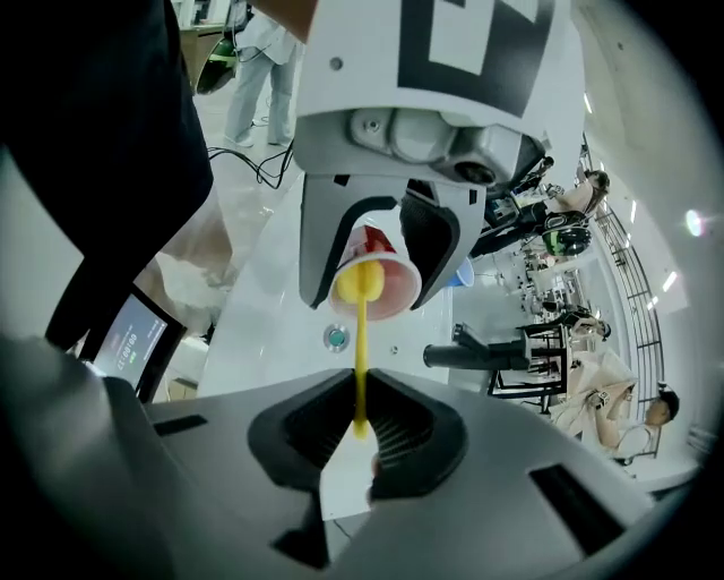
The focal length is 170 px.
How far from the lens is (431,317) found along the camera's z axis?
0.339m

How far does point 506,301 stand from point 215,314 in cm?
309.6

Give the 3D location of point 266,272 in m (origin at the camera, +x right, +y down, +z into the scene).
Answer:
(-0.132, -0.019, 0.217)

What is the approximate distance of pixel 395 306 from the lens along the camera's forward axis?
151mm

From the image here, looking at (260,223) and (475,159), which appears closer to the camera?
(475,159)

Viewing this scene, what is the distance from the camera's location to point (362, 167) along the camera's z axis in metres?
0.080

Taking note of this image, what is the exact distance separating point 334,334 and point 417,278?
0.161 m

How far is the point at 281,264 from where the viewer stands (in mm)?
230

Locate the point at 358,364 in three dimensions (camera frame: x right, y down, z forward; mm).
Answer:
(-2, 48, 99)

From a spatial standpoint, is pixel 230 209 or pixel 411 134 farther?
pixel 230 209

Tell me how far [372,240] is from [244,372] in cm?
20.8

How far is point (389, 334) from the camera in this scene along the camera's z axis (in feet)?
0.947

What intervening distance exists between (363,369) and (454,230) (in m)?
0.114

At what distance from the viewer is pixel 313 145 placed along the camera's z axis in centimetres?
6.8

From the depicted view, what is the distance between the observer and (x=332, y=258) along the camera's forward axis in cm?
11.2

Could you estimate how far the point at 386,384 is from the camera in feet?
0.221

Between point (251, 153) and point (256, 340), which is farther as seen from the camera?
point (251, 153)
